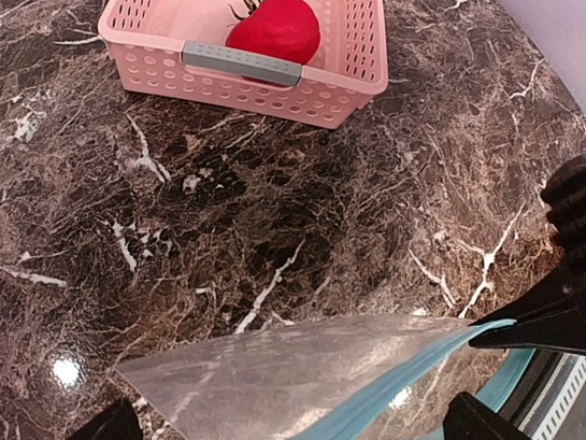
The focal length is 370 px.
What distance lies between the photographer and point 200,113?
294 millimetres

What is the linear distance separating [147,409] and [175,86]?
0.800 feet

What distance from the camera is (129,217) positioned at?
0.844 feet

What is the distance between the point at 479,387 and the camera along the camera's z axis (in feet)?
0.97

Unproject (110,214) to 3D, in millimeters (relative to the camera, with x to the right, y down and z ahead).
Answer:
(-137, -4, 254)

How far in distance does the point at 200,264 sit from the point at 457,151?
281 millimetres

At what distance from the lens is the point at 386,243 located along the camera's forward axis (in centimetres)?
30.8

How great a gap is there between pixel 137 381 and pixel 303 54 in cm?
27.3

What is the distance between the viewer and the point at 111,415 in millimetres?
77

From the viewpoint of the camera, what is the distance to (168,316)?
0.25 metres

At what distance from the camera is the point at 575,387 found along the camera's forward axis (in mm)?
331

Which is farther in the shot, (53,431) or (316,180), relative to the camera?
(316,180)

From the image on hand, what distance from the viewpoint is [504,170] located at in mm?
377

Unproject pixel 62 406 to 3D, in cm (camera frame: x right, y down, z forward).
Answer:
(-16.6, 13.4, 20.7)

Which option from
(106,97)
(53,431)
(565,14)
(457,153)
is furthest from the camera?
(565,14)

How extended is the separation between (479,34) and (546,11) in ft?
0.71

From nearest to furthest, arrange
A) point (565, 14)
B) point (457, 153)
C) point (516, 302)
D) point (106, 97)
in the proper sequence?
1. point (516, 302)
2. point (106, 97)
3. point (457, 153)
4. point (565, 14)

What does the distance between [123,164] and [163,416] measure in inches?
7.54

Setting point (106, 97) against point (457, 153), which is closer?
point (106, 97)

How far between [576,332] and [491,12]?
579 millimetres

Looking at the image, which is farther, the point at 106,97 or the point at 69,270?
the point at 106,97

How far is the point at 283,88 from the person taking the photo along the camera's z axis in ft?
0.86

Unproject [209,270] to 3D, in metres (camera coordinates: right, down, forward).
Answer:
(-0.061, 0.037, 0.264)
